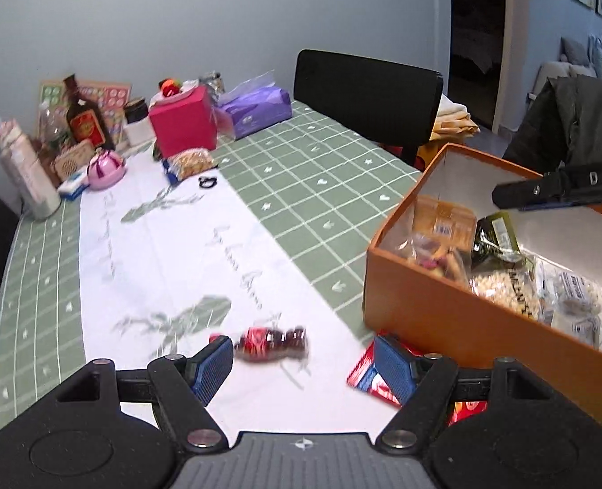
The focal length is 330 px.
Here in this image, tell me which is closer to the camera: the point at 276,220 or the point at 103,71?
the point at 276,220

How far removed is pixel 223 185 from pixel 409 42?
1.056 metres

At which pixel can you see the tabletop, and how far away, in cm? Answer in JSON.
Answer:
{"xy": [315, 179], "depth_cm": 54.4}

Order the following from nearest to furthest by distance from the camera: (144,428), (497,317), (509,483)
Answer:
(509,483) → (144,428) → (497,317)

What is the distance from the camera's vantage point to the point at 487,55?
2402 mm

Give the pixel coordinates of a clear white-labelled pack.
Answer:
[578, 295]

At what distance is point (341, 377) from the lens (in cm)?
30.1

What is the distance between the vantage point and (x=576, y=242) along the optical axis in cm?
31.5

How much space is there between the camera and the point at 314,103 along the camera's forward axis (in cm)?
81.8

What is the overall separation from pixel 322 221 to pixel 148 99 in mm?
674

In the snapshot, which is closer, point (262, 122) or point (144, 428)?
point (144, 428)

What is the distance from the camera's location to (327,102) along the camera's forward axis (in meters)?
0.789

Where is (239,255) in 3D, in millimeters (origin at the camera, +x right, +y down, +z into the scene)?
(-82, 15, 437)

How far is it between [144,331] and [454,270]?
1.153 ft

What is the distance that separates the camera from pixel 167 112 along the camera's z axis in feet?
1.933

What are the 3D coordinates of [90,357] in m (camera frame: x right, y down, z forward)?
(-0.267, 0.139, 0.340)

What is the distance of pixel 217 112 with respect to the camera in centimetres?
68.8

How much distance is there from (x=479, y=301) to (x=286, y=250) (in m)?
0.268

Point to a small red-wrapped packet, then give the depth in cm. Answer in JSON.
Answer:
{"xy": [273, 342], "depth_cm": 31.3}

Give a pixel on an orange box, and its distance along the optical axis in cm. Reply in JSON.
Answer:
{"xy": [457, 322], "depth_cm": 24.1}

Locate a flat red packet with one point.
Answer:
(368,373)

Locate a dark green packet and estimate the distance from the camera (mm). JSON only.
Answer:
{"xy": [495, 237], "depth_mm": 347}

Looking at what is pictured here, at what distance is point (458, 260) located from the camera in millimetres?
293
